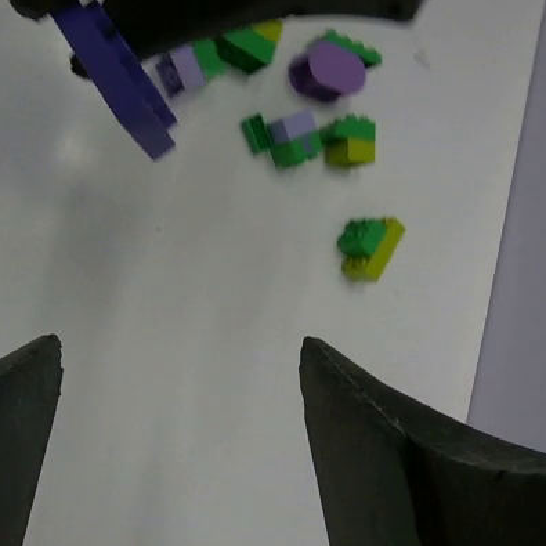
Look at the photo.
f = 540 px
(1) Does the width of the purple lego at column 326, row 73 exceed 10 centimeters? True or false?
Solution: false
(2) For this image, determine the depth of the purple lego at column 326, row 73. Measure in centimetres.
Solution: 46.7 centimeters
